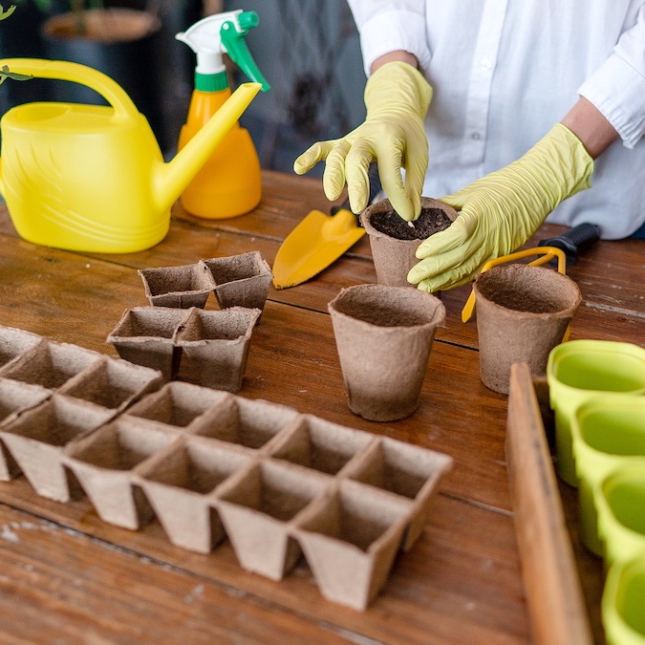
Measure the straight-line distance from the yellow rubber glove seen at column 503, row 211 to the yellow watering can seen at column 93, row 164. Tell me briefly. I'd say 39.0 centimetres.
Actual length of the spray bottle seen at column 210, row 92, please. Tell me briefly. Estimated 21.2 centimetres.
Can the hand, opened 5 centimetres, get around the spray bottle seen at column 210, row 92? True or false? False
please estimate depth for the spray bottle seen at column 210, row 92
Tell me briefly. The camera is 114.7 centimetres from the spray bottle seen at column 210, row 92.
